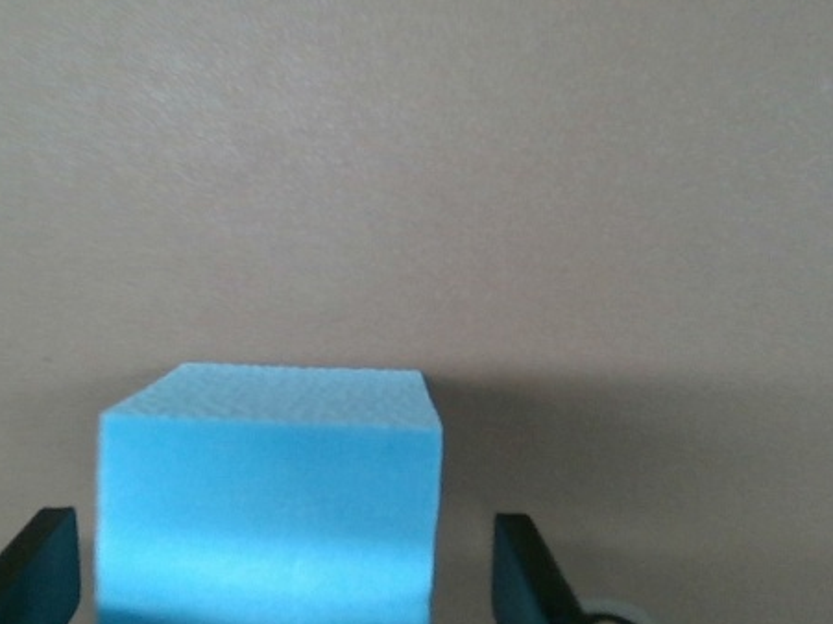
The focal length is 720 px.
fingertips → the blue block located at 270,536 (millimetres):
42
